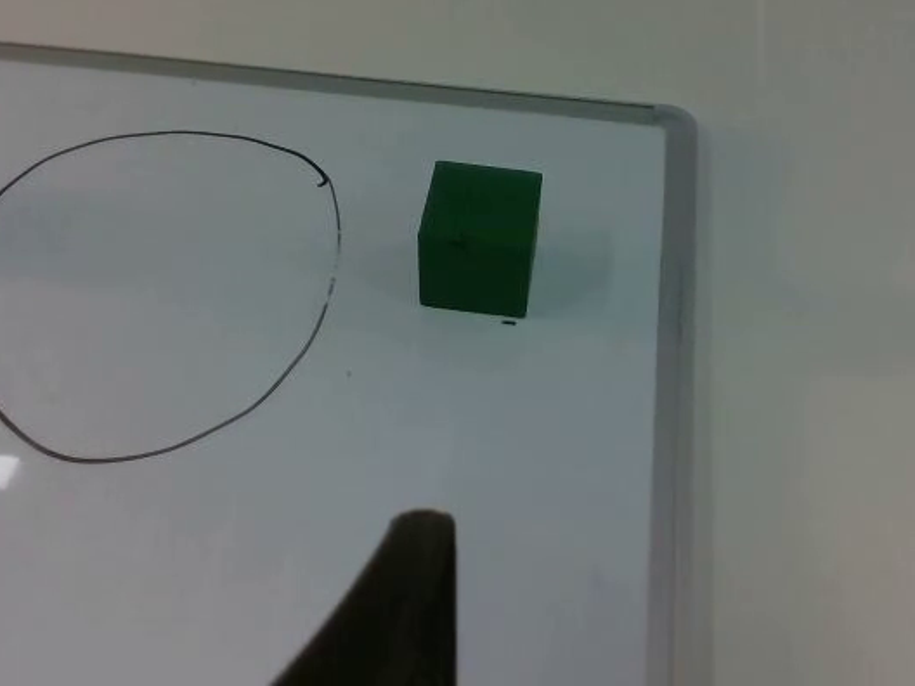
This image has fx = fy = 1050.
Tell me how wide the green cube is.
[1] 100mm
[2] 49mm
2

